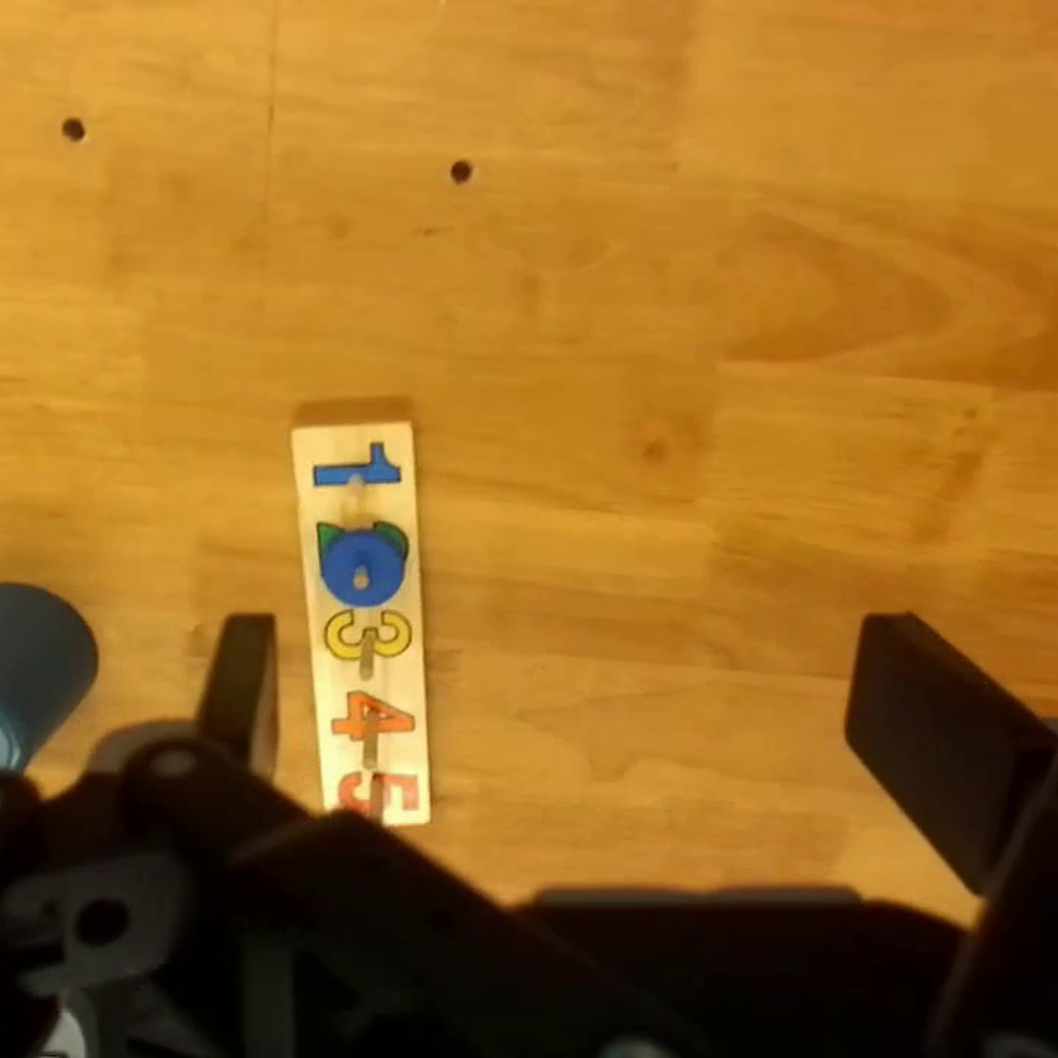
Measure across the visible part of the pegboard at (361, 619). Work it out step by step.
Real size ≈ 5.5 cm
Opposite edges: (309, 622), (422, 617)
Size in the image = √((422 - 309)² + (622 - 617)²) = 113 px
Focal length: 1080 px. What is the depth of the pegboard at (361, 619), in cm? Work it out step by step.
Depth = focal length × real size / size in the image = 1080 × 5.5 / 113 = 52.6 cm
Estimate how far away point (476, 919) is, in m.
0.084
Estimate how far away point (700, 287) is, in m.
0.465
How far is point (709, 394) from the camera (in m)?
0.482
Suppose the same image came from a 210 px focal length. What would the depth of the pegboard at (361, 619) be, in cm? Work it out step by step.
Depth = focal length × real size / size in the image = 210 × 5.5 / 113 = 10.2 cm
